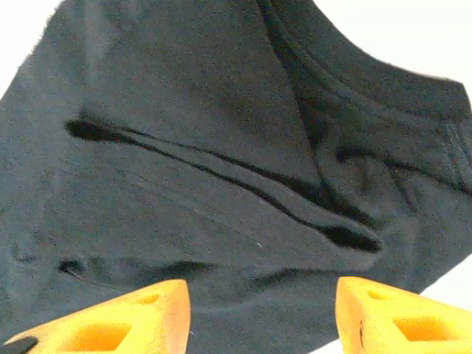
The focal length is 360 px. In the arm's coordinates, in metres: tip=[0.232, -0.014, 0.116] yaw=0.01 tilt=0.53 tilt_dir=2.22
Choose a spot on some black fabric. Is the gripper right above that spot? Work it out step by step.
Black fabric: pixel (192, 130)
Going straight down, the gripper lands at: (320, 223)
Gap right in the picture ≈ -0.069 m
Gap up in the picture ≈ 0.050 m
Picture right, in the arm's axes = (cos(yaw), sin(yaw)) = (cos(0.01), sin(0.01)) = (1.000, 0.010)
Picture up, in the arm's axes = (-sin(yaw), cos(yaw)) = (-0.010, 1.000)
Move = gap right · picture right + gap up · picture up = -0.069 · (1.000, 0.010) + 0.050 · (-0.010, 1.000) = (-0.070, 0.049) m
Target = tip + move = (0.232, -0.014) + (-0.070, 0.049) = (0.162, 0.035) m
Distance to move = √((-0.070)² + 0.049²) = 0.085 m
Lined up (within 0.02 m)? 0.085 ≥ 0.02, so no
